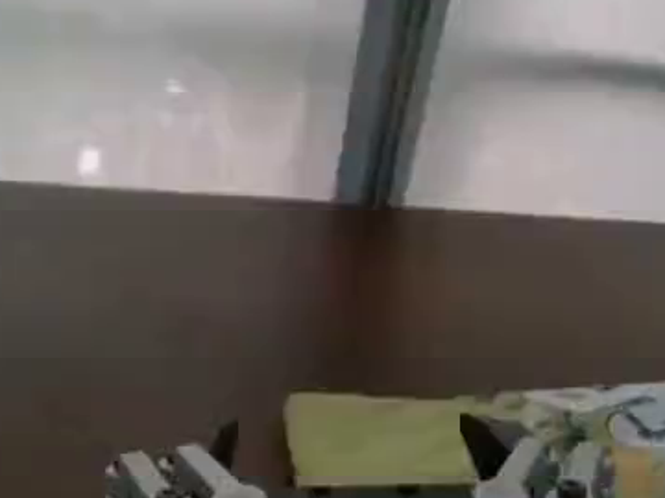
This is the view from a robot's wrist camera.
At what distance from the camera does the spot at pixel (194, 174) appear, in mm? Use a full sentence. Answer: Along the camera's viewing axis, the spot at pixel (194, 174) is 769 millimeters out.
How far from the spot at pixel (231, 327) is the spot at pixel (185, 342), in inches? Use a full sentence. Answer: The 3D distance between the spot at pixel (185, 342) and the spot at pixel (231, 327) comes to 1.4 inches.
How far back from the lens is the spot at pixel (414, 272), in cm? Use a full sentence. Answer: Looking through the camera, the spot at pixel (414, 272) is about 51.4 centimeters away.
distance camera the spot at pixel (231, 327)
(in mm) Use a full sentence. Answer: Seen from the camera, the spot at pixel (231, 327) lies at a depth of 411 millimeters.
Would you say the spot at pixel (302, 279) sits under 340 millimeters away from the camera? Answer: nope
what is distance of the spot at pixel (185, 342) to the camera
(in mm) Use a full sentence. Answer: In this image, the depth of the spot at pixel (185, 342) is roughly 389 millimeters.
